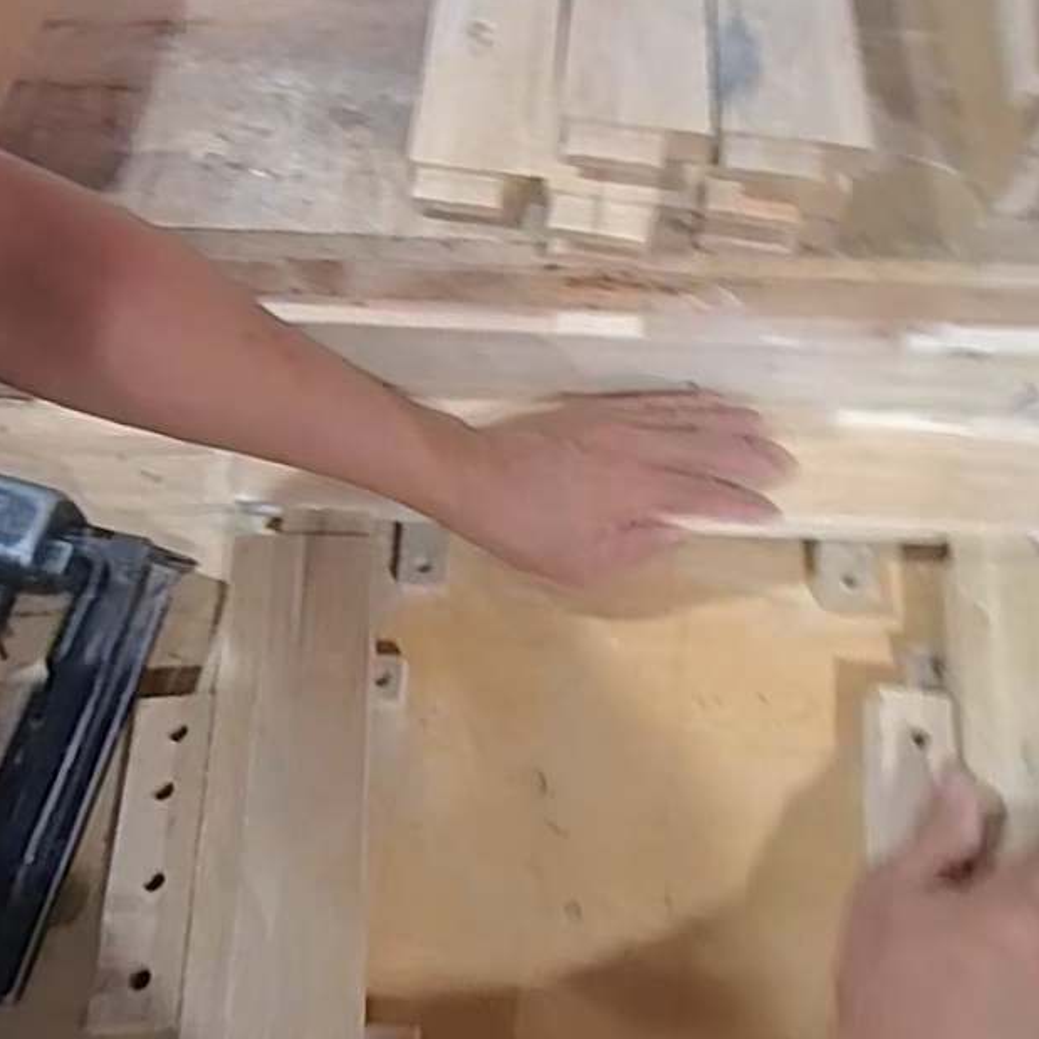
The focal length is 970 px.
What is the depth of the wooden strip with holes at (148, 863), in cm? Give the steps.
Endpoints: (176, 696), (129, 1035)
True size ≈ 15.5 cm
Apparent size = √((176 - 129)² + (1035 - 696)²) = 342 px
Distance from the camera = focal length × true size / apparent size = 970 × 15.5 / 342 = 44.0 cm
